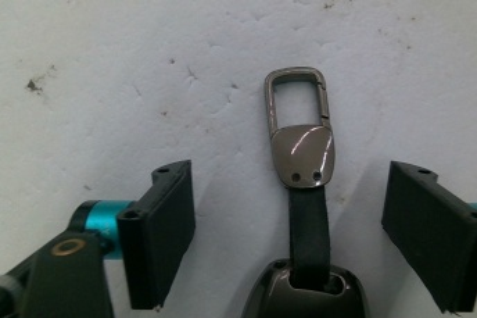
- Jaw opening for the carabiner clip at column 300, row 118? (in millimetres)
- It measures about 21 mm.
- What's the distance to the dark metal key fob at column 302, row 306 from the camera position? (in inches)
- Looks like 3.4 in.
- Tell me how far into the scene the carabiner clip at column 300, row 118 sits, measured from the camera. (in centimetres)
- 10.9 cm, roughly.
